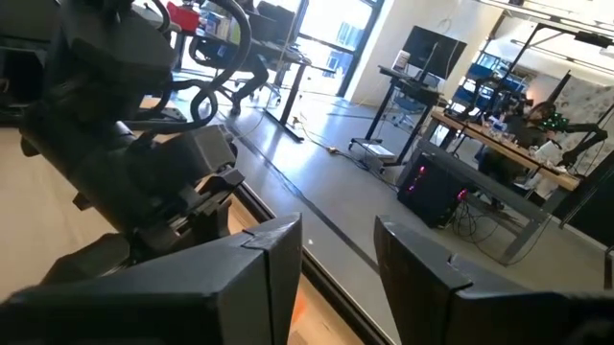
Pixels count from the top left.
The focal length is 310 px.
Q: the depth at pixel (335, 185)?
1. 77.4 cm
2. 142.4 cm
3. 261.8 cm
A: 3
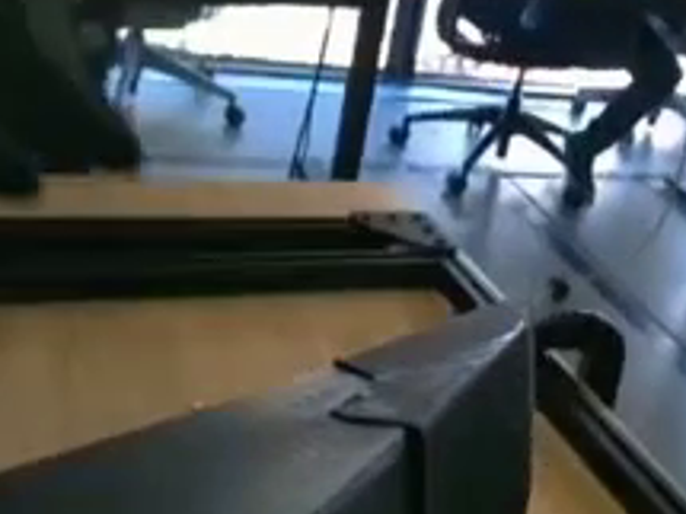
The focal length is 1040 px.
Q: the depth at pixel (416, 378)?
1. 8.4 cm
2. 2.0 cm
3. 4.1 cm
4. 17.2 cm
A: 1
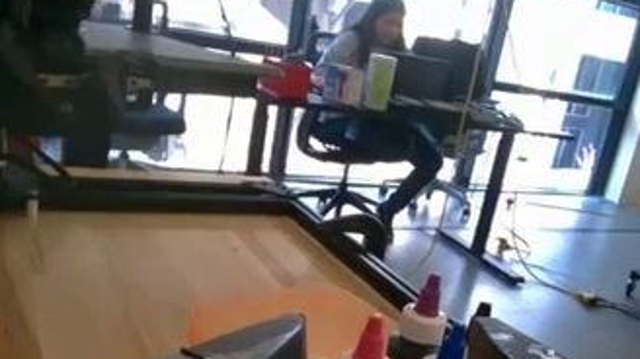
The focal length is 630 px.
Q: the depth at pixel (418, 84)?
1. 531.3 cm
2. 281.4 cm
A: 2
